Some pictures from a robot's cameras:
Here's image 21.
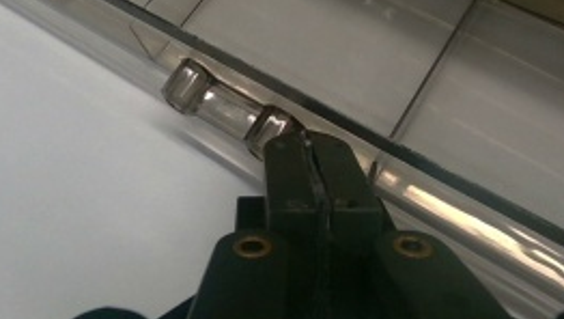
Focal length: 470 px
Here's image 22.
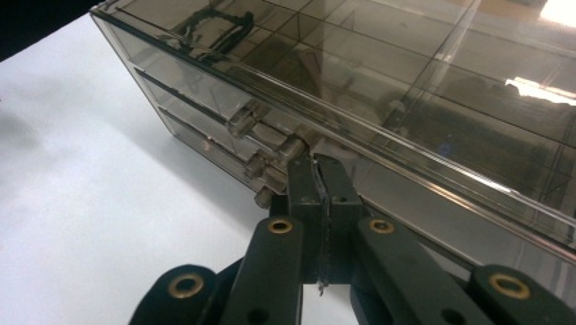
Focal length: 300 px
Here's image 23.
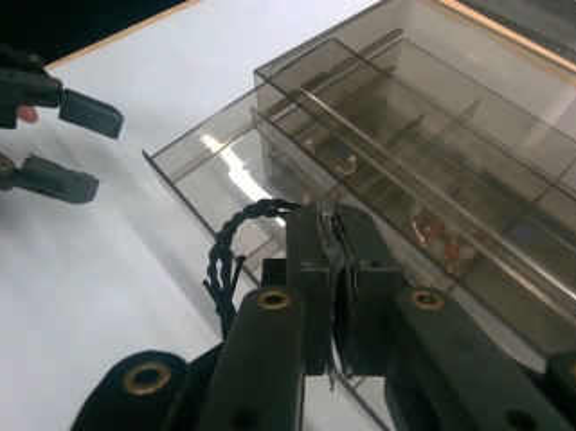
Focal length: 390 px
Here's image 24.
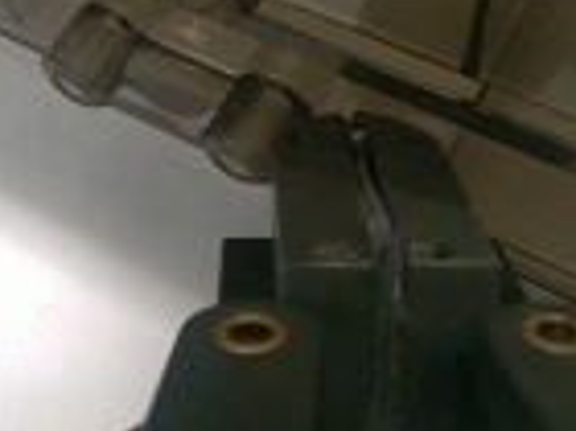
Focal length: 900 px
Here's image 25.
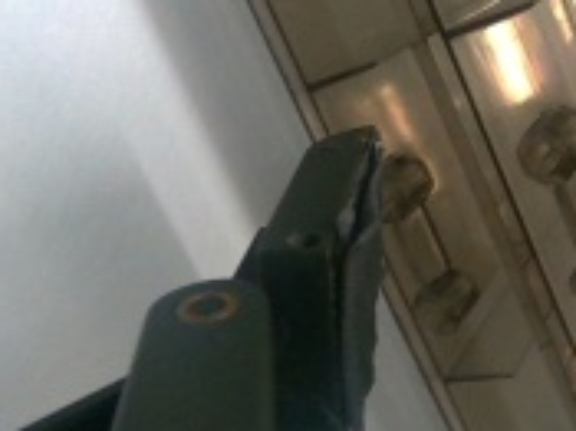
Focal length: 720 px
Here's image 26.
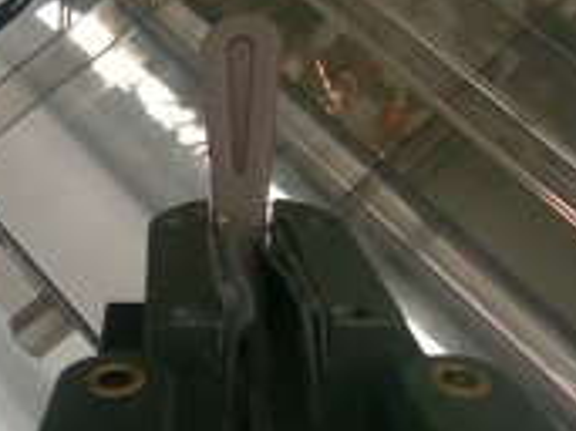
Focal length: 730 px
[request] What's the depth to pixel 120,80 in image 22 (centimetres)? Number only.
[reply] 28.1
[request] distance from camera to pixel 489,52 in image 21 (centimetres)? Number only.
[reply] 13.1
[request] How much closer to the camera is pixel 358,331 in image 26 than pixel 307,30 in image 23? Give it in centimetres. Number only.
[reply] 32.5
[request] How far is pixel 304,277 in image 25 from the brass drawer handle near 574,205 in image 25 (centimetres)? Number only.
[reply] 6.6
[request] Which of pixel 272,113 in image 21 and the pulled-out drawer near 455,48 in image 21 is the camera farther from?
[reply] pulled-out drawer near 455,48 in image 21
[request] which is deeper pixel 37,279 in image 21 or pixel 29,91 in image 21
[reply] pixel 29,91 in image 21
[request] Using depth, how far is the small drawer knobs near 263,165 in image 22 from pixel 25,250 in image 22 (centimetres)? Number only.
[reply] 18.2
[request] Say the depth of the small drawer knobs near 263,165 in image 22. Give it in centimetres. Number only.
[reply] 14.7
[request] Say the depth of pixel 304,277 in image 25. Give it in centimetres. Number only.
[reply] 7.5
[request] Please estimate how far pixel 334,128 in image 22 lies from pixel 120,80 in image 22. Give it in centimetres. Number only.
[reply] 26.3
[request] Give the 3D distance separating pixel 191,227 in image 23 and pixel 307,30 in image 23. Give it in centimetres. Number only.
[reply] 24.8
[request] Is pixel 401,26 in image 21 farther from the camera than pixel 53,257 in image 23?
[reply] no
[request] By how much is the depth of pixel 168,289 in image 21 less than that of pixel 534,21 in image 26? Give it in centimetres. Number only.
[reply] 16.8
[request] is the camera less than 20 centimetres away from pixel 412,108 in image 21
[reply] yes
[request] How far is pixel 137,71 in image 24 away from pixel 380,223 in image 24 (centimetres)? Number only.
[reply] 5.0
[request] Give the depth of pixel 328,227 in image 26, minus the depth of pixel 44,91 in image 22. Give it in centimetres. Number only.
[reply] -18.4
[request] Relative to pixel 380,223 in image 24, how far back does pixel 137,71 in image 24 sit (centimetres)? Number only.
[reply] 3.7
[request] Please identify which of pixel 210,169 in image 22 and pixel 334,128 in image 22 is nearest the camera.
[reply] pixel 334,128 in image 22
